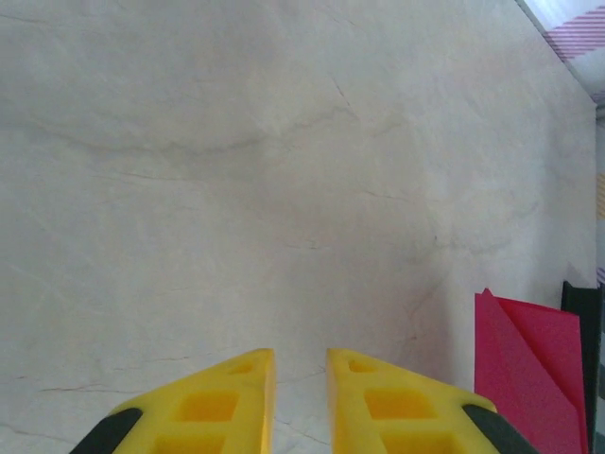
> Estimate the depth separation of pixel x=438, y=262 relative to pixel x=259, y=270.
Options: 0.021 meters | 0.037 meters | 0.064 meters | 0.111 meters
0.111 meters
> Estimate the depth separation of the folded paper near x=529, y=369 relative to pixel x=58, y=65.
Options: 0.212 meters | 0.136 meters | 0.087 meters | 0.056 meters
0.087 meters
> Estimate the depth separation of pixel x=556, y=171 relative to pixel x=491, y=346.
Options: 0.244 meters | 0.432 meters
0.244 meters
